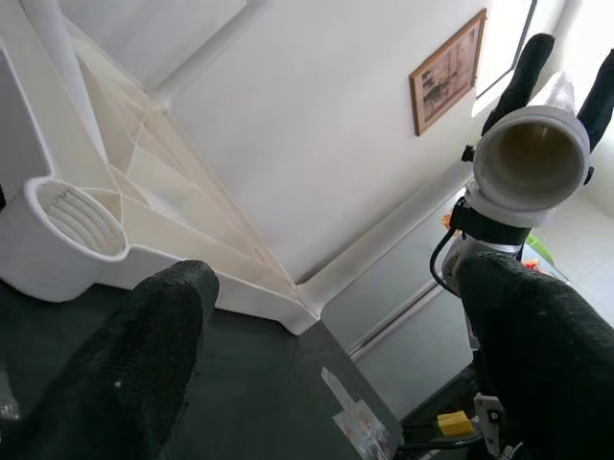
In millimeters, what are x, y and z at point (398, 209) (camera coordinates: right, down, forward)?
(124, -28, 555)

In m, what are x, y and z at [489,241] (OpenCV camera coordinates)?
(0.138, 0.010, 0.301)

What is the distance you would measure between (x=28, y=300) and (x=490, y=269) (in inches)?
7.67

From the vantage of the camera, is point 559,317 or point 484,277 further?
point 484,277

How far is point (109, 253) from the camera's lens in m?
0.191

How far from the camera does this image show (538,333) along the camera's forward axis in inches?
2.67

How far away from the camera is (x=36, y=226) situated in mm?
164

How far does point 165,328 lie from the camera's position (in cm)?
7.3

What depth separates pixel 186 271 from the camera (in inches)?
3.59

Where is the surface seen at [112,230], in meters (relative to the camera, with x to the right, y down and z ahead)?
(-0.101, 0.001, 0.197)

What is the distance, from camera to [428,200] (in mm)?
541

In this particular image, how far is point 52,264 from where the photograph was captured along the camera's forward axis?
0.559 feet

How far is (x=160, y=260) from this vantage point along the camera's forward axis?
230mm

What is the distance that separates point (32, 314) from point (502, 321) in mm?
191

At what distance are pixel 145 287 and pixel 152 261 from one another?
0.524ft

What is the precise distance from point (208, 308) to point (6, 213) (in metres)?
0.132

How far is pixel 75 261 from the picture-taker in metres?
0.173

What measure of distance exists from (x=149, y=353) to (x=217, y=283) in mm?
41

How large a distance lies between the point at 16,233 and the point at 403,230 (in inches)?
17.98
